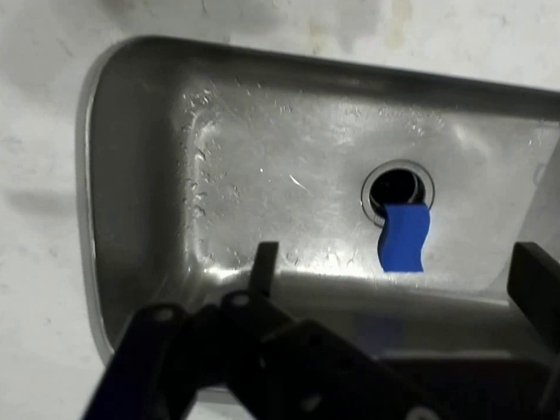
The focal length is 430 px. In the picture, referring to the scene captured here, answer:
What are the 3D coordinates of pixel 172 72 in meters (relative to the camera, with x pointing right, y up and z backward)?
(-0.135, 0.175, -0.558)

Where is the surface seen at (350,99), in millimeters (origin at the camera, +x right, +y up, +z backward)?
(102, 159, -610)

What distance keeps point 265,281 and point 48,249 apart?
1.330 feet

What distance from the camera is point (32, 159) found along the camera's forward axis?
0.422 m

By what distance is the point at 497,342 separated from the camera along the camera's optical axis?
63.3 cm

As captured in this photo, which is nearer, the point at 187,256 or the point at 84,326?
the point at 84,326

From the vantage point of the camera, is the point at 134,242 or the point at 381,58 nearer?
the point at 381,58

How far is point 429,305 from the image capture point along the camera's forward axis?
2.260 feet

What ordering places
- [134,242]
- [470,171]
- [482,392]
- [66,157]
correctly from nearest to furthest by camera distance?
[482,392] < [66,157] < [134,242] < [470,171]

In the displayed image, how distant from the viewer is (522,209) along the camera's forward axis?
65.9 centimetres

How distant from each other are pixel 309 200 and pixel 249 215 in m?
0.097

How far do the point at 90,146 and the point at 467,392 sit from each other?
418 millimetres

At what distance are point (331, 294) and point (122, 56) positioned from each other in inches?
18.28

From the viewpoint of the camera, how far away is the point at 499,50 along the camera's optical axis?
358 millimetres

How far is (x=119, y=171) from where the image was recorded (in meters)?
0.495

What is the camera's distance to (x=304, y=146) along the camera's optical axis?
643 millimetres

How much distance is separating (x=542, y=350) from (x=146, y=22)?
2.237ft

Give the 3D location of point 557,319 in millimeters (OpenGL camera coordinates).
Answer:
(84, -33, -123)

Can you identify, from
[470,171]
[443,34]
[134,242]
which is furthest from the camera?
[470,171]

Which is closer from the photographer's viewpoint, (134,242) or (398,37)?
(398,37)

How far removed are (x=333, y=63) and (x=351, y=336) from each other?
0.400m

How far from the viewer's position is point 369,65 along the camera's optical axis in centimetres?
37.1

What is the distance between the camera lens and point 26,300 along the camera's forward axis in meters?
0.486
